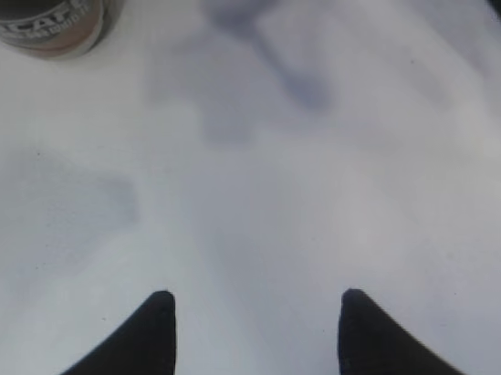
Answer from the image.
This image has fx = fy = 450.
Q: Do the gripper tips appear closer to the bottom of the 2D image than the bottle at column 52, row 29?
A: Yes.
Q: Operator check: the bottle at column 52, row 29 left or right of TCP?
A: Left.
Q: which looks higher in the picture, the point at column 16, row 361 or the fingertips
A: In the picture, the fingertips appear higher than the point at column 16, row 361.
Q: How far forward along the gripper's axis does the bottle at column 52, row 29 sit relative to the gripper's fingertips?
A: 8.8 centimetres or so.
